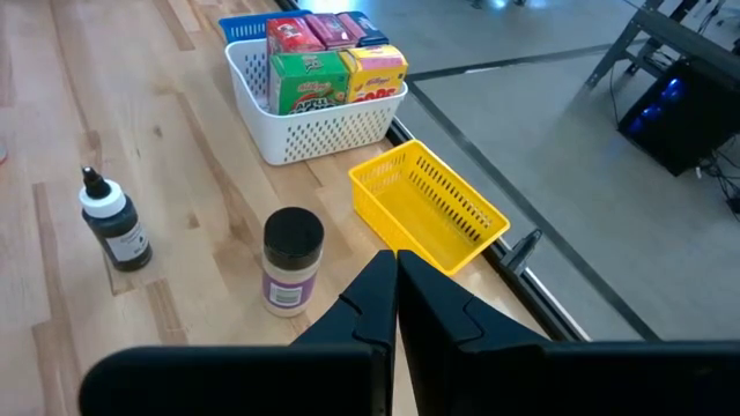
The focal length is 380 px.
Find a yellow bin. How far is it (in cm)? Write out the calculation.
Position in the image: (433, 218)
Edge pixels: (368, 161), (474, 255)
Apparent size = sqrt((474 - 368)^2 + (255 - 161)^2) = 142 px
True size ≈ 16.2 cm
Depth = focal length * true size / apparent size = 380 * 16.2 / 142 = 43.4 cm
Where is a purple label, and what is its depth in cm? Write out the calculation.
Position in the image: (286, 295)
Edge pixels: (264, 290), (311, 290)
Apparent size = 311 - 264 = 47 px
True size ≈ 4.1 cm
Depth = focal length * true size / apparent size = 380 * 4.1 / 47 = 33.1 cm
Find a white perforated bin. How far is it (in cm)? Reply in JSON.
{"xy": [302, 136], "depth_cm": 42.5}
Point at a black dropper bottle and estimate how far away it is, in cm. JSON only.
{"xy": [109, 212], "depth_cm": 28.0}
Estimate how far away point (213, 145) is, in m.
0.459
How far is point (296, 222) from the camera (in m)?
0.284
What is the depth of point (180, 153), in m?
0.441
